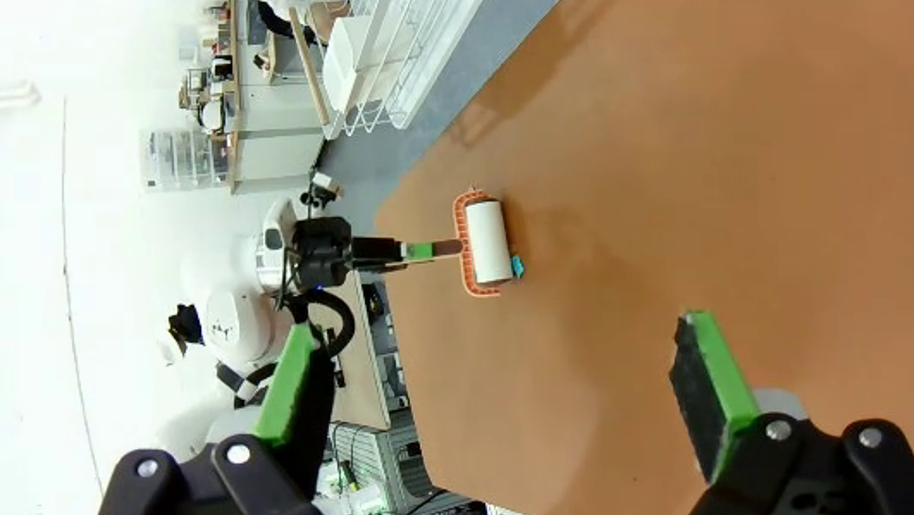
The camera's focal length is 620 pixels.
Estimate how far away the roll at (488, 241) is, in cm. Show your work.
Actual span ≈ 10.6 cm
Edge pixels: (482, 203), (495, 284)
Span in the image = √((495 − 482)² + (284 − 203)²) = 82 px
Distance = focal length × actual span / span in the image = 620 × 10.6 / 82 = 80.1 cm
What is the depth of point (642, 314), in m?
0.586
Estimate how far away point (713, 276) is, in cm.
50.1
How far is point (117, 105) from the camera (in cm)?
350.9
